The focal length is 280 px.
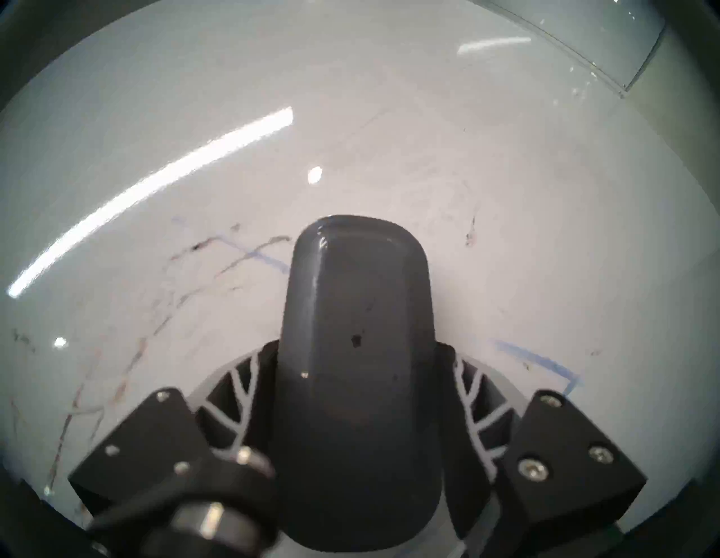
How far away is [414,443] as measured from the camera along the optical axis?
0.085 m

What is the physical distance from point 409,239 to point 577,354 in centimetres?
11.3

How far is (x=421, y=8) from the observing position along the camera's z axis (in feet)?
1.019

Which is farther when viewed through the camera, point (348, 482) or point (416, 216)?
point (416, 216)

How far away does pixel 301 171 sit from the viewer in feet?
0.520

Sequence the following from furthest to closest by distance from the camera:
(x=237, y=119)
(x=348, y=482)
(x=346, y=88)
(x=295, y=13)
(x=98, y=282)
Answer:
(x=295, y=13)
(x=346, y=88)
(x=237, y=119)
(x=98, y=282)
(x=348, y=482)

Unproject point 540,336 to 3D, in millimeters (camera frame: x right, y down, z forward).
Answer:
(94, 31, 131)

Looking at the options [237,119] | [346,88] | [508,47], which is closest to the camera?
[237,119]

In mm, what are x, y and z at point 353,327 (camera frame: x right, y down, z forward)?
(-1, 17, 91)

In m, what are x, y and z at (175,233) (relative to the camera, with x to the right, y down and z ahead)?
(-0.094, -0.023, 0.133)

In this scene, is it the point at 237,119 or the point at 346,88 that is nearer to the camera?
the point at 237,119

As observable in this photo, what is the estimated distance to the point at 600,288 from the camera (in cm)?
14.9

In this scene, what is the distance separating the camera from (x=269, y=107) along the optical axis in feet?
0.592

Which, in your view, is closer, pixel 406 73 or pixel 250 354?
pixel 250 354

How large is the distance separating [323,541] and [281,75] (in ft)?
0.916

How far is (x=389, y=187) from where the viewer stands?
0.161 meters

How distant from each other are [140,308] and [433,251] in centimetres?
14.7

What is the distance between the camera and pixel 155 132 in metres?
0.162

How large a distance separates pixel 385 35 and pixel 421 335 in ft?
1.022

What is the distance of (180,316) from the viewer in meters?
0.116

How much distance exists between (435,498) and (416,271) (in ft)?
0.267

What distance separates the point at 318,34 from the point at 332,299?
288 millimetres

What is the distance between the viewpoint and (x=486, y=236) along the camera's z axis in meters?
0.154
